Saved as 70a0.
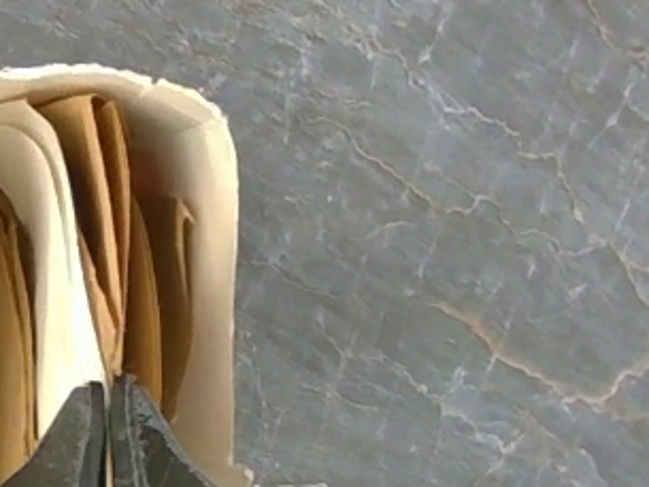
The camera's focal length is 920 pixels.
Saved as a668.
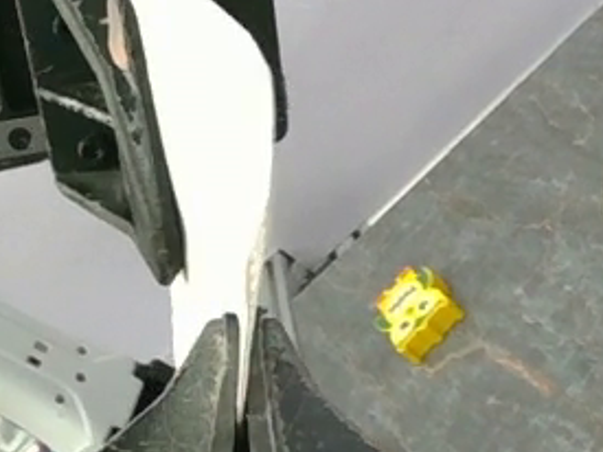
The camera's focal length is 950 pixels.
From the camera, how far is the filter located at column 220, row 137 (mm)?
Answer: 152
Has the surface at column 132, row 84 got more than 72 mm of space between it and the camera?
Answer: Yep
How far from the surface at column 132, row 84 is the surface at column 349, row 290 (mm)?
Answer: 601
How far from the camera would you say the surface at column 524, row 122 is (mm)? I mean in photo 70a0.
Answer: 354
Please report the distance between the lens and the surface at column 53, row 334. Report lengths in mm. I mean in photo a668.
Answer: 572
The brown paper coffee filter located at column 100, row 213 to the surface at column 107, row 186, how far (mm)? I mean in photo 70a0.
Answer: 7
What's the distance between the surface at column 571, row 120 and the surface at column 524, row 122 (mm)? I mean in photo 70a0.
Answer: 19
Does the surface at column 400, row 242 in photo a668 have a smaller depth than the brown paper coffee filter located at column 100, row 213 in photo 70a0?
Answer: Nope
